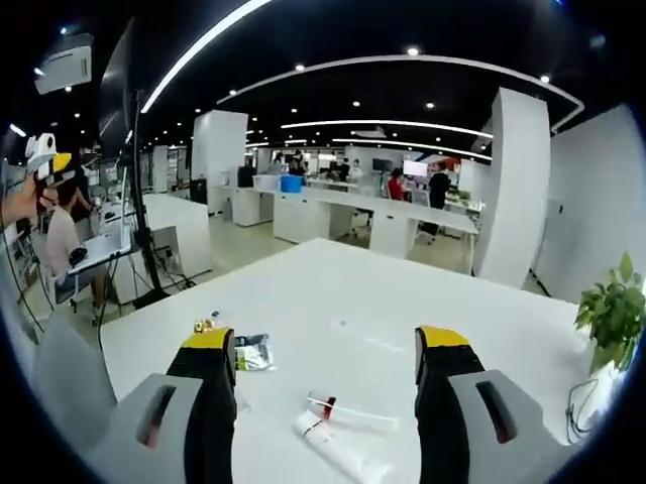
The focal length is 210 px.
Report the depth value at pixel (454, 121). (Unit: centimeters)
362.9 cm
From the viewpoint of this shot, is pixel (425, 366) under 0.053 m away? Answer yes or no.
no
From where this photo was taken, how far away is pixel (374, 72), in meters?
2.456 m
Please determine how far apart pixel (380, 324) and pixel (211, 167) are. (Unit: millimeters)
4712 mm
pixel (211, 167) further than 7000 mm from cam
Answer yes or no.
no
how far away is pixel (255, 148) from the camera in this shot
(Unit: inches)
212.3 in
